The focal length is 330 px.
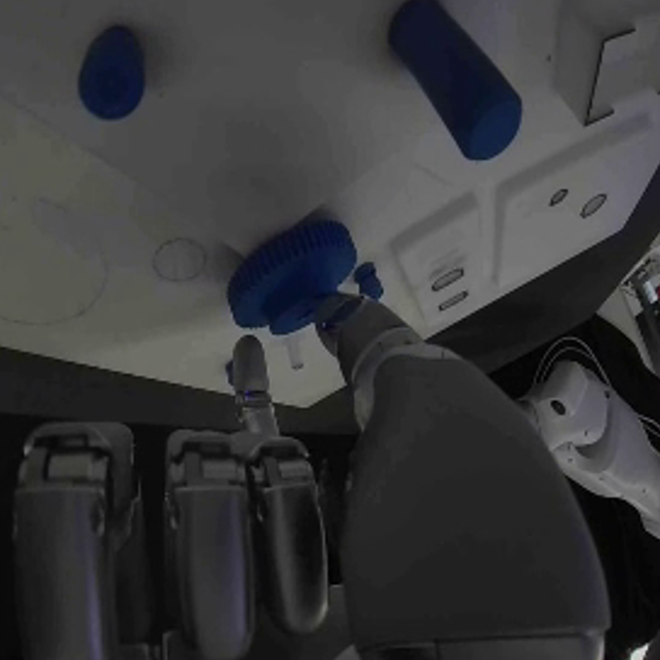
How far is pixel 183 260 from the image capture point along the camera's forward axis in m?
0.133

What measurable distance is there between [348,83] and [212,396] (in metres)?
0.227

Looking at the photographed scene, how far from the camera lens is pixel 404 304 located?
0.242 meters

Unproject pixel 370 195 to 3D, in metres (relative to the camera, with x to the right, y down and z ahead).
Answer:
(0.018, -0.049, 0.144)

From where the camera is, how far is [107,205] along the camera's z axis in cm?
9.7

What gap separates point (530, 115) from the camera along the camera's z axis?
126 millimetres

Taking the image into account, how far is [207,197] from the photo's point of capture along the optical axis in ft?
0.321

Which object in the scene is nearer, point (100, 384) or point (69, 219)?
point (69, 219)

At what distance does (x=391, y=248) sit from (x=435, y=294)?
66 mm

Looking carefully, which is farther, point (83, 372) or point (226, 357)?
point (226, 357)

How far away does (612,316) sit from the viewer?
3.762 feet

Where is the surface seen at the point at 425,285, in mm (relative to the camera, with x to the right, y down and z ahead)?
(63, -25, 213)

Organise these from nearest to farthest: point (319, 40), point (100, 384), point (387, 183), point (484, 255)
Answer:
point (319, 40) → point (387, 183) → point (100, 384) → point (484, 255)

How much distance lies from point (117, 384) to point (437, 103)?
21.5 cm

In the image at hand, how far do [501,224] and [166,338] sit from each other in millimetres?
202

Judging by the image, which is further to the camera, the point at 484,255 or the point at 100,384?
the point at 484,255

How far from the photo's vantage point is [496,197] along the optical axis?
16.8 centimetres

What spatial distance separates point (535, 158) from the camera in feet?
0.495

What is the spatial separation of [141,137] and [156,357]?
0.431 ft

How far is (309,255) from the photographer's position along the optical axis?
0.405ft

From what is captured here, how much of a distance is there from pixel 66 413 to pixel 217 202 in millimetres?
191

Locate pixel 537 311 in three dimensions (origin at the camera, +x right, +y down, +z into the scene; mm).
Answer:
(282, -29, 396)

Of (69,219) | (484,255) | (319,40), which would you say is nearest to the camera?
(319,40)
